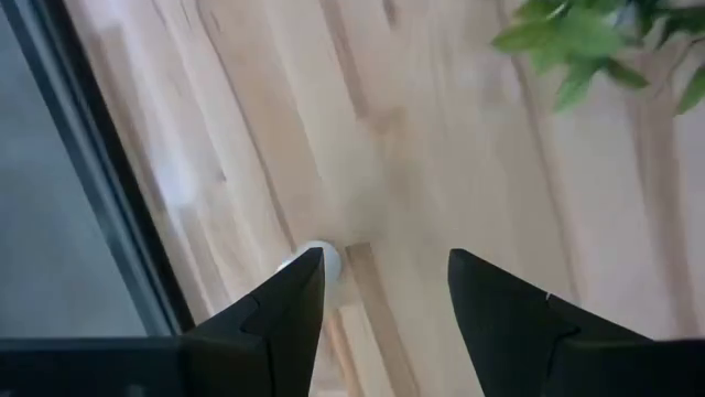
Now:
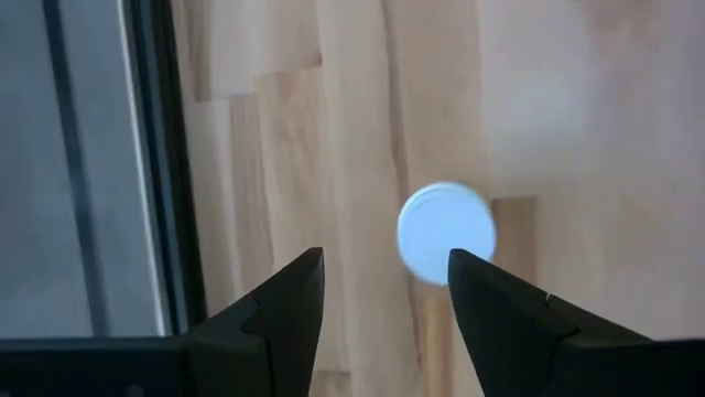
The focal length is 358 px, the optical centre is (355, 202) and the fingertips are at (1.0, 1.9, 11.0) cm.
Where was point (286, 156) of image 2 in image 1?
[220, 238]
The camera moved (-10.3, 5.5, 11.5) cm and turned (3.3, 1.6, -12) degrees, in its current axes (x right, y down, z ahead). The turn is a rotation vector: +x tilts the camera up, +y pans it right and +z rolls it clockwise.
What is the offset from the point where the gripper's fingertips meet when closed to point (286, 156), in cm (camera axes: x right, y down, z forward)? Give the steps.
Same point in image 1: (220, 238)
Lens distortion: small
Corrected for the turn = (220, 238) rotated by (-3.3, -1.6, 12) degrees = (201, 229)
Parallax in x = 201 − 286 = -85 px
Pixels from centre = 201 − 355 = -154 px
Depth = (focal length × move right − pixels from centre × move ahead) ÷ parallax = (358 × (-10.3) − (-154) × 11.5) ÷ (-85) = (-3687.4 − (-1771)) ÷ (-85) = -1916.4 ÷ (-85) = 22.5 cm
Right of the camera = (x − centre x) × depth ÷ focal length = (286 − 355) × 22.5 ÷ 358 = -4.3 cm
Down from the camera = (y − centre y) × depth ÷ focal length = (156 − 202) × 22.5 ÷ 358 = -2.9 cm
Offset = (right, down, depth) − fingertips = (-4.3, -2.9, 22.5) − (1.0, 1.9, 11.0) = (-5.3, -4.8, 11.5) cm
Would closing now pinch that exact spot? no
